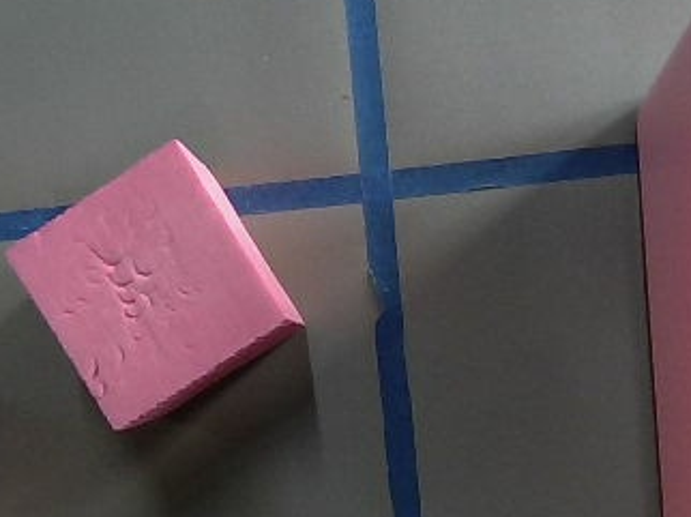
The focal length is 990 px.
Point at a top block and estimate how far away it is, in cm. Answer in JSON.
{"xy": [151, 284], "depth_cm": 28.3}
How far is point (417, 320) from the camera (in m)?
0.336
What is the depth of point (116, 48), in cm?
34.0
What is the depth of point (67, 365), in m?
0.344
